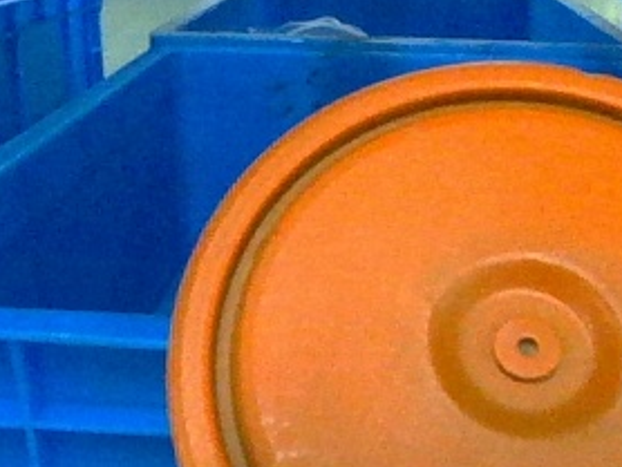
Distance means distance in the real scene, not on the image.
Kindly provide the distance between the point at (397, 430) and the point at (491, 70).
27 mm
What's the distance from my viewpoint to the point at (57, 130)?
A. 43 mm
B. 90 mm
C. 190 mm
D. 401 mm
D
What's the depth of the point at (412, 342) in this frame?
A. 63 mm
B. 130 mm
A
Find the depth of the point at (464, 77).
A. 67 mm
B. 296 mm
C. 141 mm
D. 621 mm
A
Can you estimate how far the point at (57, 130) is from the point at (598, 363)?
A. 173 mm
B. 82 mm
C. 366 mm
C
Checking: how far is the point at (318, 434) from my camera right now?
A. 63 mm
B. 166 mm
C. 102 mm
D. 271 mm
A
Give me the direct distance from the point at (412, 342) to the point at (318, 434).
9 mm
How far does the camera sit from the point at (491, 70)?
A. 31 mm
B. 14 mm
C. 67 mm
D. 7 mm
C
